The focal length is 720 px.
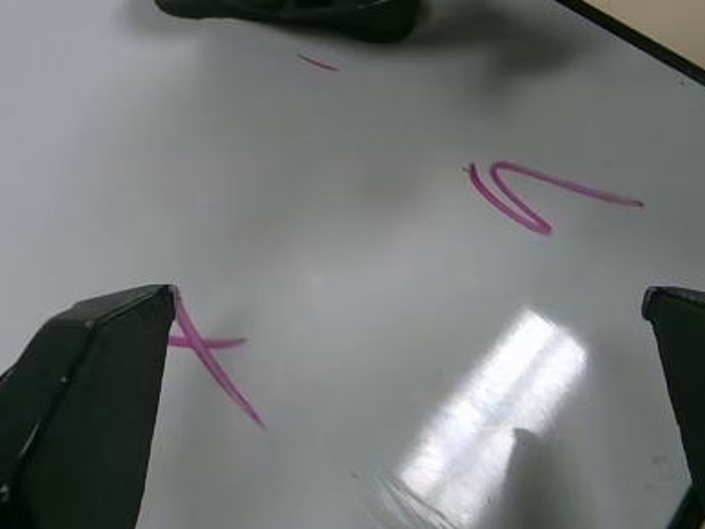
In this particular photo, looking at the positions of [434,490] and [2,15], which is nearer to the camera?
[434,490]

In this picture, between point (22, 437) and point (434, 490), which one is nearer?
point (22, 437)

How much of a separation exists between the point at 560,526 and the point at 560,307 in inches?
1.65

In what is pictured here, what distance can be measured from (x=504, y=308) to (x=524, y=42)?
0.076m

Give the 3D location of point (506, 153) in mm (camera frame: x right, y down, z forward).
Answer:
(35, -25, 161)

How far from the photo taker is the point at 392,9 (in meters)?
0.167

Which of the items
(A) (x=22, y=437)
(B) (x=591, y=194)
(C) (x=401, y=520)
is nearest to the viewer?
(A) (x=22, y=437)

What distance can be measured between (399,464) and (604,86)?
0.348ft

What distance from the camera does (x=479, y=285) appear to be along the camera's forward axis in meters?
0.144

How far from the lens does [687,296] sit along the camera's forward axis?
0.096 meters

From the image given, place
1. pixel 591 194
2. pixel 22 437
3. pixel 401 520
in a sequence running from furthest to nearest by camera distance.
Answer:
pixel 591 194 > pixel 401 520 > pixel 22 437

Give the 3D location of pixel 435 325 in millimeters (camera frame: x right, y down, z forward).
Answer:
(16, 12, 139)

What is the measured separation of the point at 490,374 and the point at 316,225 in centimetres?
4.7

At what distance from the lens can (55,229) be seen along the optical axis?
0.143m

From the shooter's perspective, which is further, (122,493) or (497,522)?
(497,522)

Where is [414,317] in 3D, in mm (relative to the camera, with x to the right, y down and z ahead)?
(12, 10, 139)

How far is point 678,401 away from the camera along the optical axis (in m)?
0.097

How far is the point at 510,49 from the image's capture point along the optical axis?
176mm

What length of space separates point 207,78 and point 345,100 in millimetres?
33

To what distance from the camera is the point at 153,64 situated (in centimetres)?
17.1

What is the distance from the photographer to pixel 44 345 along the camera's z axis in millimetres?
74

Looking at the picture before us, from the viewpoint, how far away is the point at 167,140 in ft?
0.521

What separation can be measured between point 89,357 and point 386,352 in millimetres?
71
